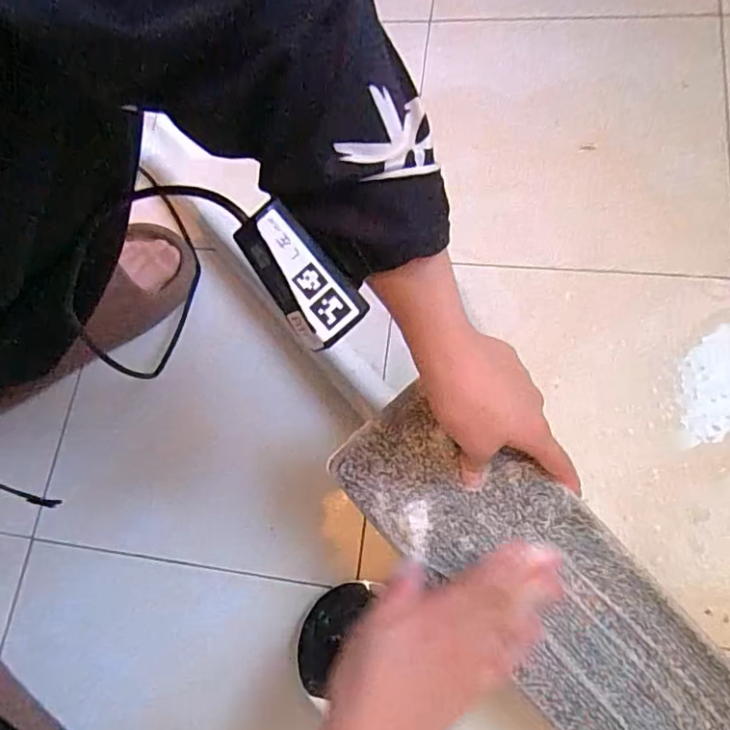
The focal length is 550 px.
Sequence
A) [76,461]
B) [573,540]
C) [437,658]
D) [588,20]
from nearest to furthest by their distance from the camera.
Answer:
1. [437,658]
2. [573,540]
3. [76,461]
4. [588,20]

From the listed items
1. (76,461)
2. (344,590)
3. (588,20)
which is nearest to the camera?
(344,590)

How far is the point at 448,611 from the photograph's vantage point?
35.1 cm

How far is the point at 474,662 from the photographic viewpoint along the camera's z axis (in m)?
0.34

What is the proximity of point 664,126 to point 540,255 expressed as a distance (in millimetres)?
217

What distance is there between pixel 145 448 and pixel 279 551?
6.79 inches

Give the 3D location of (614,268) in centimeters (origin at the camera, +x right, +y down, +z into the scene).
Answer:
(23.9, -9.3, 52.6)

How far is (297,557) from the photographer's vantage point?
18.75 inches

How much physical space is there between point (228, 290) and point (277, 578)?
27.5cm

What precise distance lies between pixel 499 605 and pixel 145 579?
31.3cm

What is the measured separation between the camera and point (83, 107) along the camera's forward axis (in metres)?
0.23

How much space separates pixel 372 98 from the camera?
237 mm

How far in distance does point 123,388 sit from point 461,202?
0.39 metres

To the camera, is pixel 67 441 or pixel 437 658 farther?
pixel 67 441

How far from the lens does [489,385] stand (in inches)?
12.35

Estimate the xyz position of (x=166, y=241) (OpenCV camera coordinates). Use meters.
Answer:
(-0.206, -0.128, 0.568)

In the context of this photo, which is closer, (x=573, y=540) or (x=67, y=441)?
(x=573, y=540)

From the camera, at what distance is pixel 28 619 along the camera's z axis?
49.4cm

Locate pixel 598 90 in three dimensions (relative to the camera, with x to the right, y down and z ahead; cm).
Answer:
(26.3, -31.0, 61.9)

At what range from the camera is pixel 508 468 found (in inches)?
14.75

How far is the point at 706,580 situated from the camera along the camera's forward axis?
1.445 feet

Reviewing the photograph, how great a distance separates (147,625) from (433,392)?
1.171 feet

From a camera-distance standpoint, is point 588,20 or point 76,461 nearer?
point 76,461
